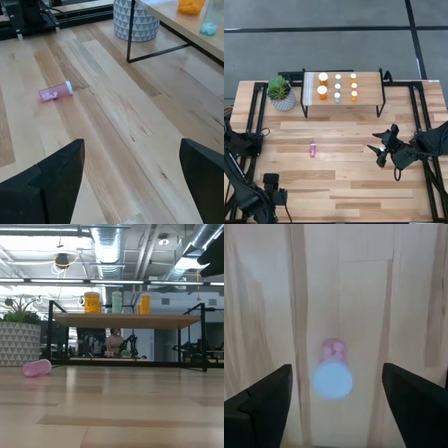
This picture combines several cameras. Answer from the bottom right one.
Pointing the fingers straight at the white cap @ (331, 376) calls for a shift of two millimetres to the left and twelve millimetres down.
Looking down the gripper's axis, the fingertips are behind the white cap @ (331, 376) by sixteen millimetres.
